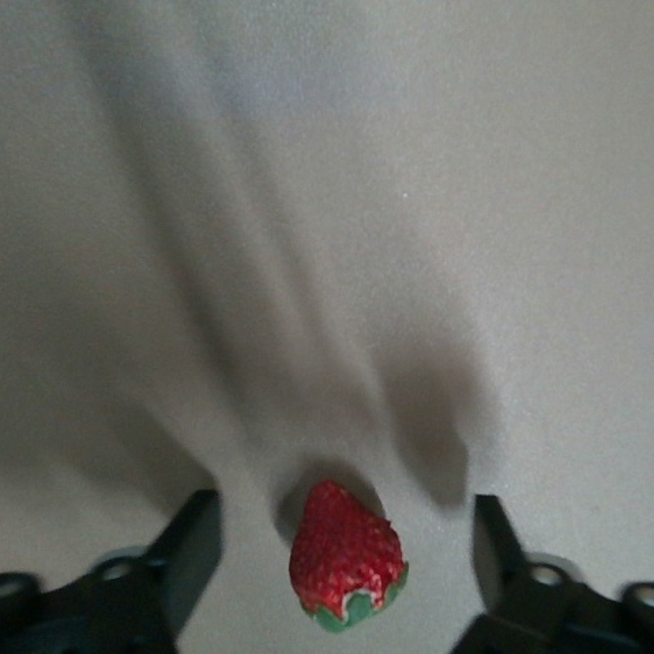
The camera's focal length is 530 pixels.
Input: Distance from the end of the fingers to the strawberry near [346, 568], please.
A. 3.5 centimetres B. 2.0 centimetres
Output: A. 3.5 centimetres
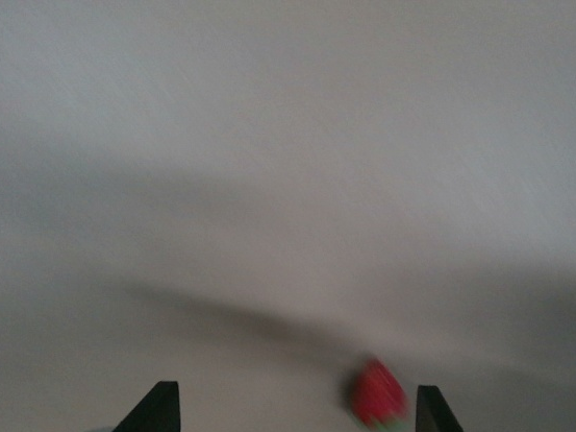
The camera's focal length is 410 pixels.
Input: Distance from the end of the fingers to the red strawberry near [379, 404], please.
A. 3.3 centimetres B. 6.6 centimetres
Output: B. 6.6 centimetres
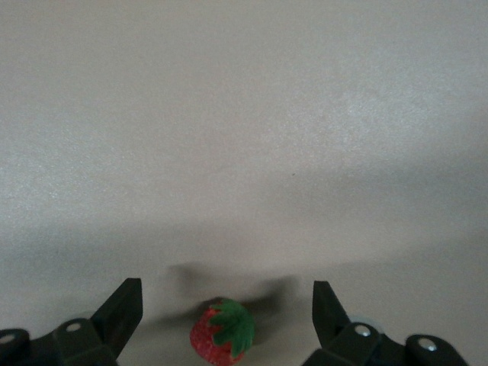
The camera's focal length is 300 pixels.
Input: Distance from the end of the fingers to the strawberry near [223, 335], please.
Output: 2.3 centimetres
